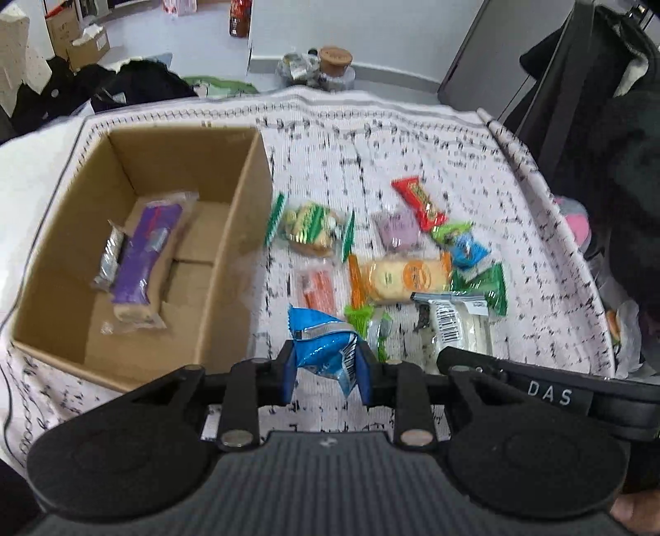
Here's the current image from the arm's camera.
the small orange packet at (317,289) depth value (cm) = 26.4
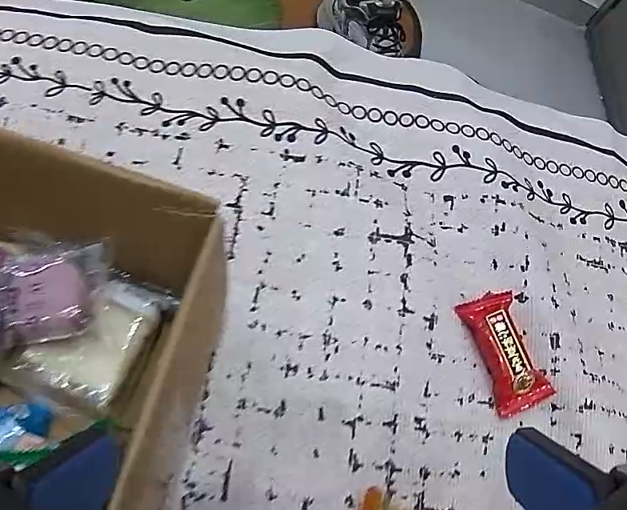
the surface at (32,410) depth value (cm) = 24.5
